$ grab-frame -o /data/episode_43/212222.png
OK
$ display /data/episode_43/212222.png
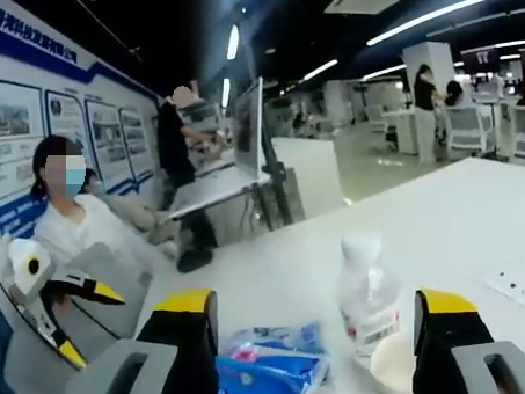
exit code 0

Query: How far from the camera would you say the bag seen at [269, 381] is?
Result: About 20 cm.
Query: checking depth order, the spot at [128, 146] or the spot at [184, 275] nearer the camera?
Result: The spot at [184, 275].
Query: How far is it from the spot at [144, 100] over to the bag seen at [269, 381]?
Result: About 539 cm.
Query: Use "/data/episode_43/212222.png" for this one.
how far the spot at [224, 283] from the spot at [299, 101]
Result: About 487 cm.
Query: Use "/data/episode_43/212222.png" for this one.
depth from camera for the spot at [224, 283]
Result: About 49 cm.
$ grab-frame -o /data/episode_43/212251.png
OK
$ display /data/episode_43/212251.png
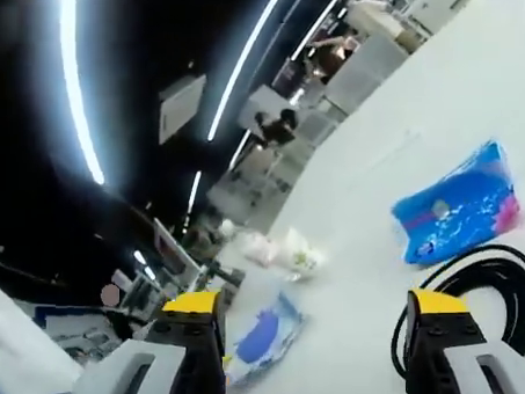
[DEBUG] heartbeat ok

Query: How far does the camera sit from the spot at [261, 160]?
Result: About 559 cm.
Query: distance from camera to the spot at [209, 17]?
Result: About 256 cm.
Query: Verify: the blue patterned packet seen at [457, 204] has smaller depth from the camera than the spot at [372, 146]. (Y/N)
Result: Y.
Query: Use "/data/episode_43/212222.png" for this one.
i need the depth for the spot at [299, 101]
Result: About 478 cm.
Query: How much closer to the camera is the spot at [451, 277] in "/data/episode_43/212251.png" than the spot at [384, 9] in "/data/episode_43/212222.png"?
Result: 230 cm.
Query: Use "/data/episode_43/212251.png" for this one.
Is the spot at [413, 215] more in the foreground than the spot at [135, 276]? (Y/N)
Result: Y.
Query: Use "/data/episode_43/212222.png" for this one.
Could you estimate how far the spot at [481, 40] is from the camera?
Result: About 255 cm.
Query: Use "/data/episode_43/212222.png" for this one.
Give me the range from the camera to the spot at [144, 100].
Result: About 445 cm.
